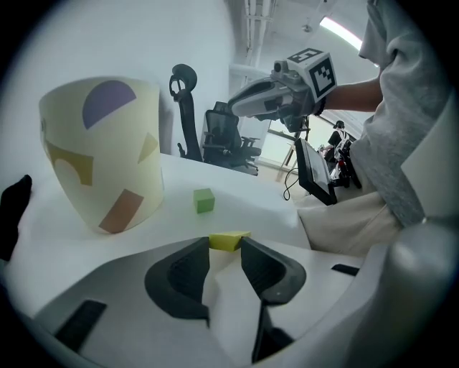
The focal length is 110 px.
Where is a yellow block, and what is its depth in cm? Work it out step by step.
Position in the image: (229, 241)
Endpoints: (229, 232), (231, 252)
Size in pixels = √((231 - 229)² + (252 - 232)²) = 20 px
Actual size ≈ 1.6 cm
Distance from the camera = focal length · actual size / size in pixels = 110 · 1.6 / 20 = 8.8 cm
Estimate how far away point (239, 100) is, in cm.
15.4
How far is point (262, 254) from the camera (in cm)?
5.6
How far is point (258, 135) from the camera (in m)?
2.61
